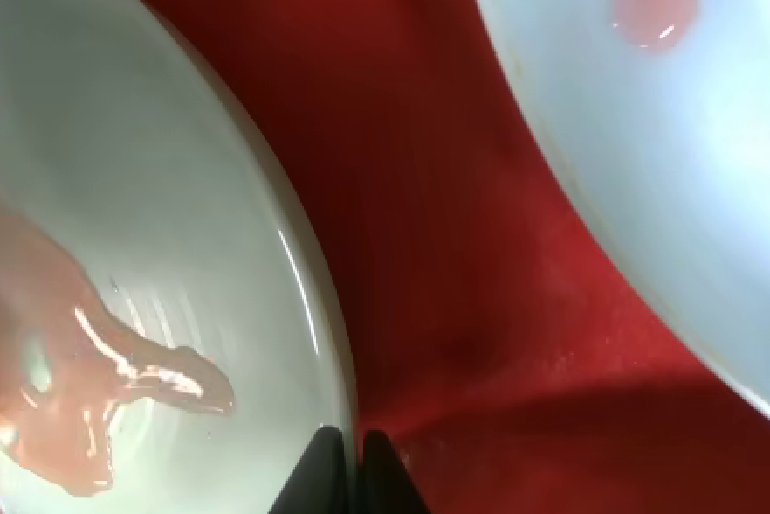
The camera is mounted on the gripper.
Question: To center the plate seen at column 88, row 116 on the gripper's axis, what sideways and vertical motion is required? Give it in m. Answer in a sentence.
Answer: The in-plane displacement from the gripper axis to the plate seen at column 88, row 116 amounts to 0.050 meters left and 0.049 meters up.

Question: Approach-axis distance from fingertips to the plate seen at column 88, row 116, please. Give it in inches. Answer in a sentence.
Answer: The forward distance from the fingertips along the approach axis to the plate seen at column 88, row 116 is 1.5 inches.

